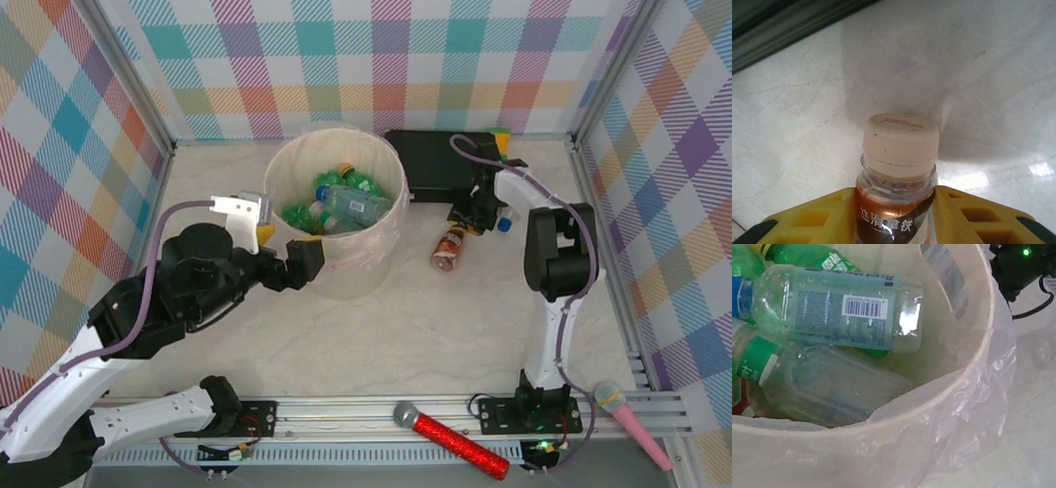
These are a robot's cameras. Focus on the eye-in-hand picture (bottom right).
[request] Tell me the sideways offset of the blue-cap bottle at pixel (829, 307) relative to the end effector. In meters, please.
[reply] 0.054 m left.
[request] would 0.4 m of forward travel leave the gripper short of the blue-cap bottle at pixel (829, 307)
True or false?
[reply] False.
